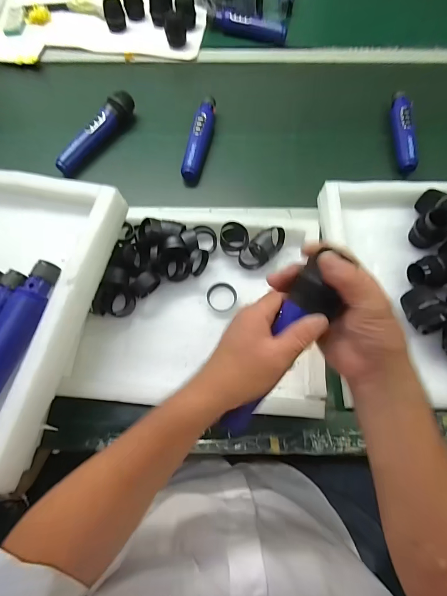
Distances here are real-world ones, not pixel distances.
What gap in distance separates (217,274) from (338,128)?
41.3cm

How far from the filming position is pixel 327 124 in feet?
2.084

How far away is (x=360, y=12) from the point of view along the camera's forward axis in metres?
0.827

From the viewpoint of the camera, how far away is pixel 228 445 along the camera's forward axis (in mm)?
418

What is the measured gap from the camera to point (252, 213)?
1.811ft

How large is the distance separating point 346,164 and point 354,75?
158 millimetres

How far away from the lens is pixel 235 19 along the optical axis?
27.01 inches

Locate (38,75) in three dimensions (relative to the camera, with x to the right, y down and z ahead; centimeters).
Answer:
(-40.3, -48.5, 68.8)

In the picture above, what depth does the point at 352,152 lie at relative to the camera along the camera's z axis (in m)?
0.630

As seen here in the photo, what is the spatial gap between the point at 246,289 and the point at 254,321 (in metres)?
0.195

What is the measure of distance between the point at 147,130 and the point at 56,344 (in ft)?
1.624

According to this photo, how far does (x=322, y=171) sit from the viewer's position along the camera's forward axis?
63.6 centimetres

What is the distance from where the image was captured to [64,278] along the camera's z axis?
1.176ft

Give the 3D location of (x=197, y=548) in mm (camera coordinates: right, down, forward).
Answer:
(-29, 276, 348)

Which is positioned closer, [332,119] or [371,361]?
[371,361]

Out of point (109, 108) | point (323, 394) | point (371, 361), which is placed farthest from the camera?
point (109, 108)

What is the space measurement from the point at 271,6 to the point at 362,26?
0.880ft

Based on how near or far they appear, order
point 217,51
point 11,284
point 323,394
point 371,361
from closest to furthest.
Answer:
point 371,361
point 11,284
point 323,394
point 217,51

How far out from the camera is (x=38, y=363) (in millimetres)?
328

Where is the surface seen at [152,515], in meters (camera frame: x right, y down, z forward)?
(-0.086, 0.264, 0.383)

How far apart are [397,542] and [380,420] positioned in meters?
0.110

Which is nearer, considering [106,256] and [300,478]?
[106,256]
